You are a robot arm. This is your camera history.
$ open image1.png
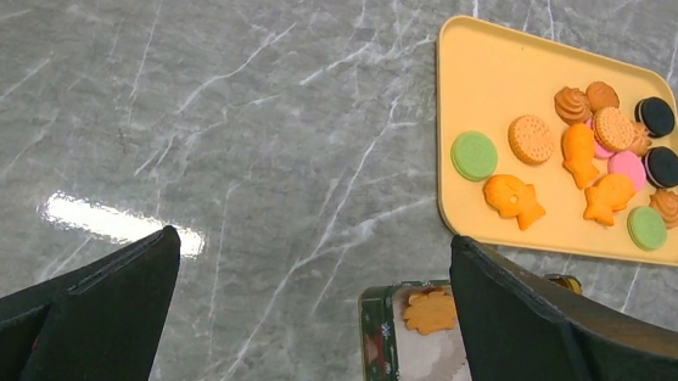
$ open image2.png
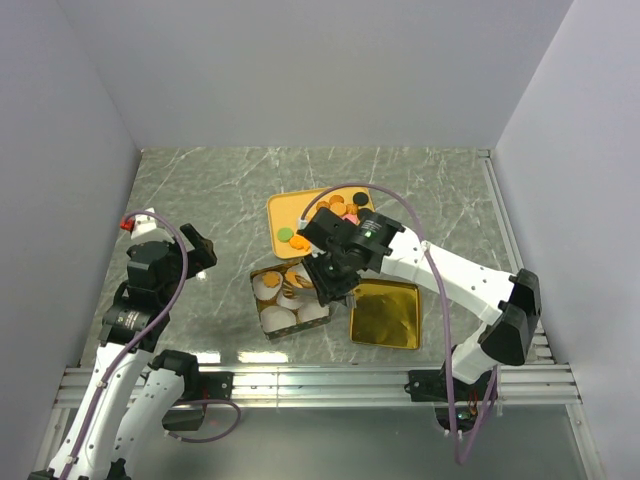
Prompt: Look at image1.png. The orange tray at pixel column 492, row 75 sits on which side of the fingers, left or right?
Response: Right.

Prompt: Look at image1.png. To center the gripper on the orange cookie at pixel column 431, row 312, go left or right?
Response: Right.

